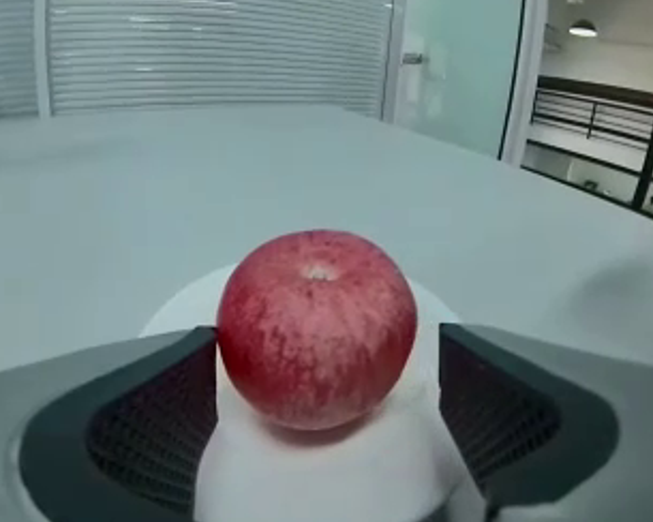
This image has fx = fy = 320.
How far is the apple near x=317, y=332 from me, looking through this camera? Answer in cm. approx. 9cm
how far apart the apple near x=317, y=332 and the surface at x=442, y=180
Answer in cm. approx. 35cm
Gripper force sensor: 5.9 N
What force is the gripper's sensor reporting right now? The gripper's force sensor reads 5.9 N.
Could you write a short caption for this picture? A red apple sits between the dark-padded fingers of a gripper on a pale table.
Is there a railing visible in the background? Yes, there is a dark railing at the upper right.
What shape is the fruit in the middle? It is round, almost like a ball.
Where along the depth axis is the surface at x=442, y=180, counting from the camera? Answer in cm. approx. 38cm
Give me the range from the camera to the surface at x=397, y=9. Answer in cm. approx. 90cm
